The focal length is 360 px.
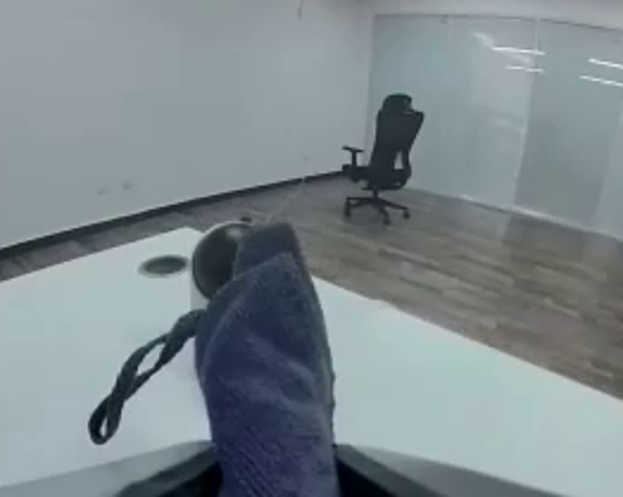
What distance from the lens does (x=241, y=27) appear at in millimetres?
2913

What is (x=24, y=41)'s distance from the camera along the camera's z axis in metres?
1.641

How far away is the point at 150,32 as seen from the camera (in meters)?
2.304

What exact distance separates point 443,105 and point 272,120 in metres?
2.015

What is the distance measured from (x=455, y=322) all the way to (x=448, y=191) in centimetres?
293.9

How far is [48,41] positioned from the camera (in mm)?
1763

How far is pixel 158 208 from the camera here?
9.358 feet

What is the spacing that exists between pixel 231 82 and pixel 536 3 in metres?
3.256

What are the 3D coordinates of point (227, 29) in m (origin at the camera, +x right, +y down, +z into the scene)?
(-0.691, -1.886, 2.807)

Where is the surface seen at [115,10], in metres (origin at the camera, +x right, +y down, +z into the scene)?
(-1.302, -1.657, 2.037)

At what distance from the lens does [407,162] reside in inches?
116.83

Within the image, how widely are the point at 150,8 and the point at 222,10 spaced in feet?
2.211

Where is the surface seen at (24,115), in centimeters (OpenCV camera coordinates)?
(-176.1, -86.7, 180.6)

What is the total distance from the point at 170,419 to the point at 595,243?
401.6 cm

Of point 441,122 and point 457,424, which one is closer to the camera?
point 457,424

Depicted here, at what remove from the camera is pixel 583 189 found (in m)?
3.384

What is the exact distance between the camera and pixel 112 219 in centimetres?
254.8

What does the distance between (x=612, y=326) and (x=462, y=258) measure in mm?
1047

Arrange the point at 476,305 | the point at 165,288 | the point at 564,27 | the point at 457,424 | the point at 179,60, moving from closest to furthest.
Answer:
the point at 457,424 < the point at 165,288 < the point at 476,305 < the point at 179,60 < the point at 564,27

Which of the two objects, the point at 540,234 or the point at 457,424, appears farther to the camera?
the point at 540,234

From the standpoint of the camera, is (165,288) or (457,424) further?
(165,288)

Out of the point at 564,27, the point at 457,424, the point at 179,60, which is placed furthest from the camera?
the point at 564,27

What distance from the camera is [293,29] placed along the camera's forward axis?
11.126ft
